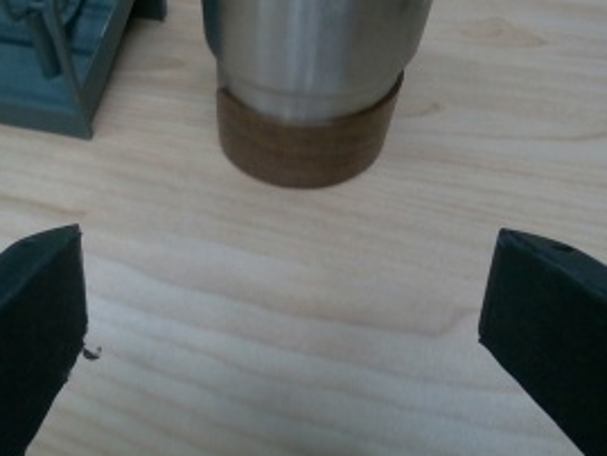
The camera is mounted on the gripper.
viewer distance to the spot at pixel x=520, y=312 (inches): 3.4
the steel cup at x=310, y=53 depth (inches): 5.4
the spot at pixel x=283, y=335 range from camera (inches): 5.9
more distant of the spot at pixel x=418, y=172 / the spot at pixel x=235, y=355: spot at pixel x=418, y=172
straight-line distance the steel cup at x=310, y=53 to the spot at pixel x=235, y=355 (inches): 3.5
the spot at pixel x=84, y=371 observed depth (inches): 5.3
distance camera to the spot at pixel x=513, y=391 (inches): 5.7
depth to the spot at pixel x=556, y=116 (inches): 8.6
